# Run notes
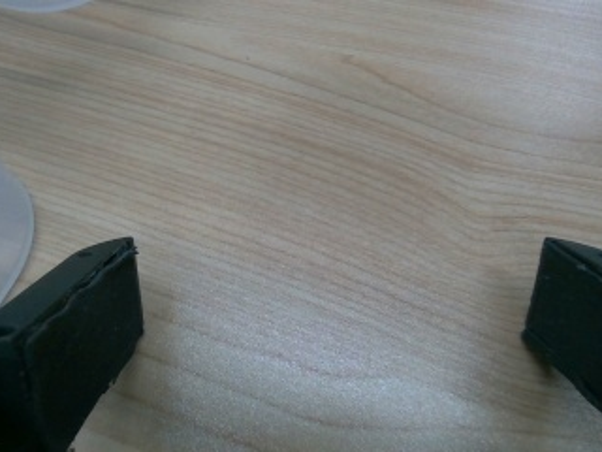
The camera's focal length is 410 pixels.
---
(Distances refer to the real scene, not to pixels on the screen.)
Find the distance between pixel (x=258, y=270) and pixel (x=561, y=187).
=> approximately 9.0 centimetres
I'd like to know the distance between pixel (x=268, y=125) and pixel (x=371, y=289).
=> approximately 6.0 centimetres
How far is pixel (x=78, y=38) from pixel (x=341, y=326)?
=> approximately 13.7 centimetres
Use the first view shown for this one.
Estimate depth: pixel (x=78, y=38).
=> approximately 14.5 centimetres
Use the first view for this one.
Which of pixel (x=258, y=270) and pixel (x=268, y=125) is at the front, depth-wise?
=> pixel (x=258, y=270)
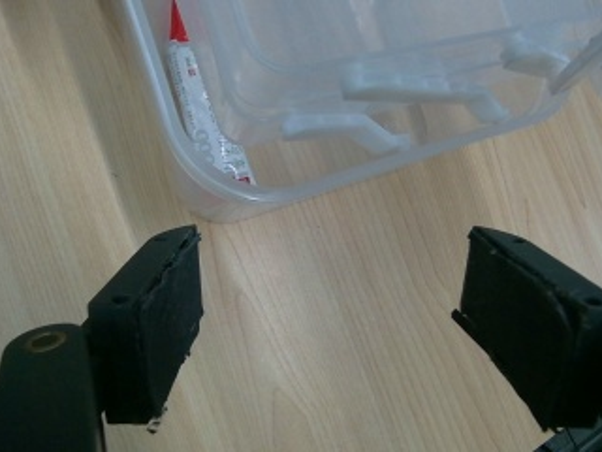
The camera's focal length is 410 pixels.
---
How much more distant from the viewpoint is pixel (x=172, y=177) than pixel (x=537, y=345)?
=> approximately 14.7 centimetres
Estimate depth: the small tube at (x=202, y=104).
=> approximately 21.5 centimetres
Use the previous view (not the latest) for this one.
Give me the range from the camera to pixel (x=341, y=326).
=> approximately 9.8 centimetres
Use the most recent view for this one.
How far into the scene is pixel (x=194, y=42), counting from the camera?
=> approximately 21.6 centimetres
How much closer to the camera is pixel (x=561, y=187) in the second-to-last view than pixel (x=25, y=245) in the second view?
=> 7.6 centimetres
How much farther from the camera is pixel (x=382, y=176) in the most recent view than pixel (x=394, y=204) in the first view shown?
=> 15.8 centimetres
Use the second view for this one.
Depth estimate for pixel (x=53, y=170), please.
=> approximately 20.3 centimetres
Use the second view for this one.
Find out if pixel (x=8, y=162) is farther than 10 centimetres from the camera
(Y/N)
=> Y
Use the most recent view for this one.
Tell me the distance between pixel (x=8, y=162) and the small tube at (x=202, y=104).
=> approximately 9.8 centimetres
